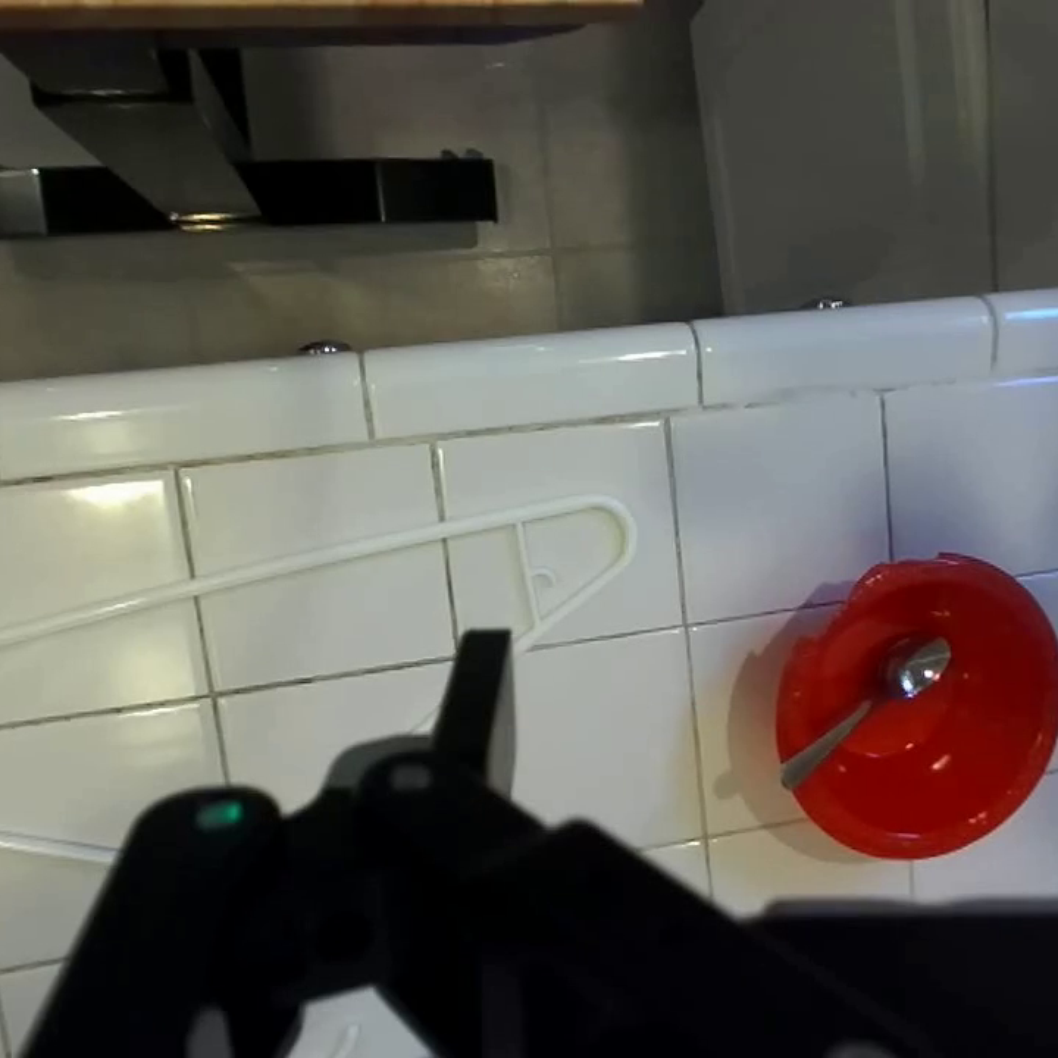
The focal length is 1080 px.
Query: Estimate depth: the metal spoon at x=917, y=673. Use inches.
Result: 21.3 inches.
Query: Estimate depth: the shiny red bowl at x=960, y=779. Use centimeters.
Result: 53.9 centimeters.
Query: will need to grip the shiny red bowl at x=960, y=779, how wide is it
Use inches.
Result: 6.0 inches.
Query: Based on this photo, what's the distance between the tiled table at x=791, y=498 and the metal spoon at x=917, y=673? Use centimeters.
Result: 11.1 centimeters.
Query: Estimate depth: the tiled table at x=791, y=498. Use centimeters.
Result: 52.3 centimeters.
